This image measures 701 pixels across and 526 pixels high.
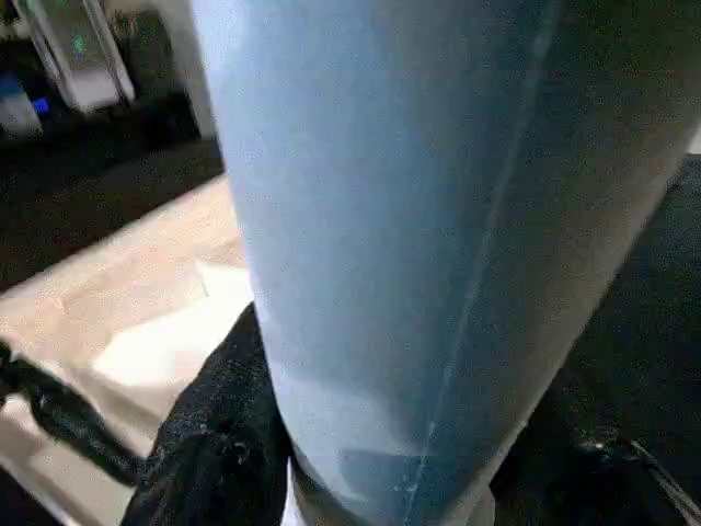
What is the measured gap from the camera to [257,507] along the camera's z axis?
69 millimetres

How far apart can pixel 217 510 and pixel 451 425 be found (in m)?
0.035

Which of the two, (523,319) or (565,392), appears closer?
(523,319)

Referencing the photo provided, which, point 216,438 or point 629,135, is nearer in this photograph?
point 629,135

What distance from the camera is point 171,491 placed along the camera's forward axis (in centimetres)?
6.1

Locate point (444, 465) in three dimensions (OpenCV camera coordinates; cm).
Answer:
(1.5, 3.1, 6.8)

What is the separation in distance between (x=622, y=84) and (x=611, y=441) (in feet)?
0.185

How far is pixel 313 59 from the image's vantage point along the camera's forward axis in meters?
0.037

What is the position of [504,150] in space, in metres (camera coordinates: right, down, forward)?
(0.014, -0.010, 0.038)

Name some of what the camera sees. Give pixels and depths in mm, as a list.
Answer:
- leg (439, 241): 43 mm

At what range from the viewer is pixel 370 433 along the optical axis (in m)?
0.063

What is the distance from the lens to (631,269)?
40.7 cm

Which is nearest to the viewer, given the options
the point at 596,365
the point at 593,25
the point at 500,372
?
the point at 593,25

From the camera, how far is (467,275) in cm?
4.6

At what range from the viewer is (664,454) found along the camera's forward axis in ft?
0.807

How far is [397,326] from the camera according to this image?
5.0cm
